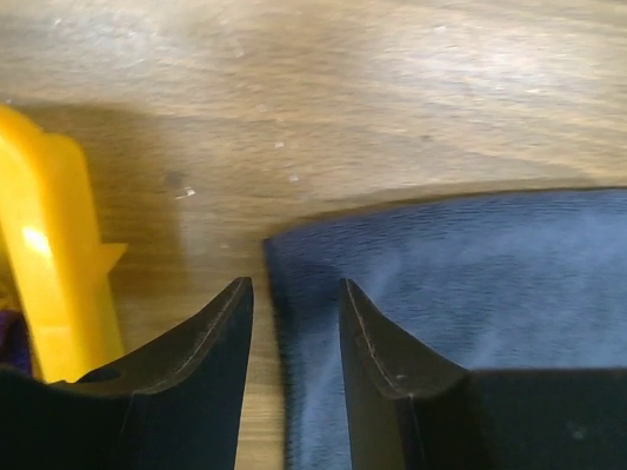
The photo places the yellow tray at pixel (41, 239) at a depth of 0.10m.
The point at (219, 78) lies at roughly 0.15m from the camera.
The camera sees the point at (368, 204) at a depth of 0.17m.
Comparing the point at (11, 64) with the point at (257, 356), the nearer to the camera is the point at (11, 64).
